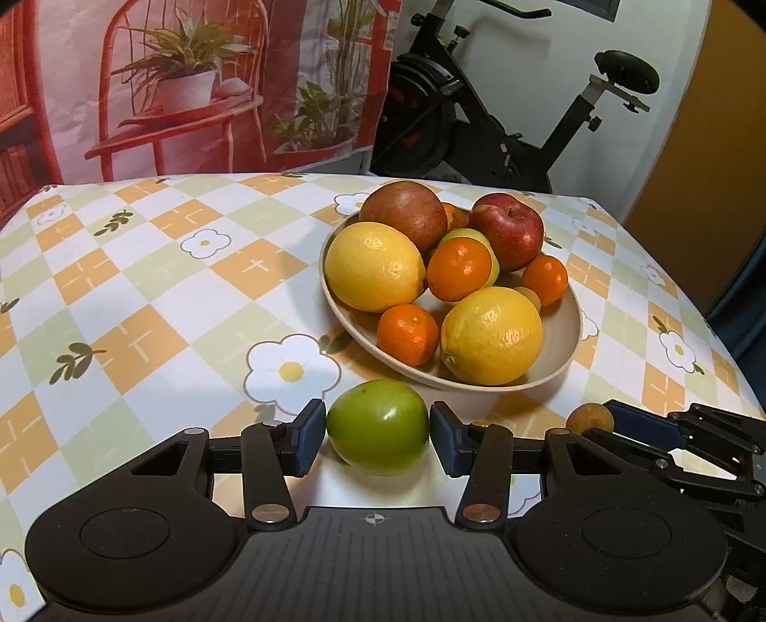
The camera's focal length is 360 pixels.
(1) Suppose the lens is sharp at the distance of the green apple located at (378,422). Is the red apple located at (509,223) blurry from being behind the focus or in front of the focus?
Solution: behind the focus
(2) Between the claim that the red apple located at (509,223) is further left than the green apple located at (378,422) and the claim that the green apple located at (378,422) is further left than the red apple located at (509,223), which is mistaken, the first claim or the second claim?
Solution: the first claim
(3) Which of the red apple located at (509,223) or the green apple located at (378,422) could the wrist camera touch with a longer straight move?
Solution: the red apple
(4) To make space for a caption beside the red apple located at (509,223), away from the green apple located at (378,422), should the image be padded on the left or right edge?
Solution: right
(5) Say someone nudges the plate located at (562,318) straight toward the middle of the picture. Would it slide right or left?
Solution: left
